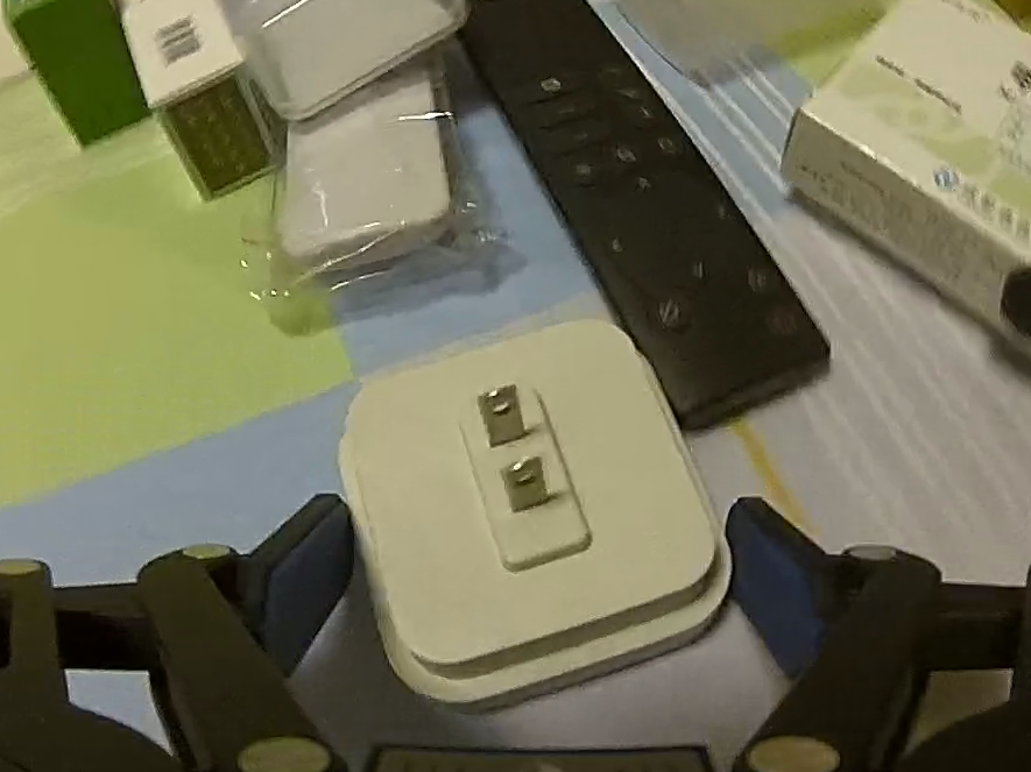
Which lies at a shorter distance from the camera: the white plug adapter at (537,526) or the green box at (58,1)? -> the white plug adapter
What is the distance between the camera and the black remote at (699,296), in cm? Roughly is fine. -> 18 cm
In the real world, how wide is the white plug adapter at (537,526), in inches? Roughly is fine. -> 2 in
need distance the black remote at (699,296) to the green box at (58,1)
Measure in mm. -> 185 mm
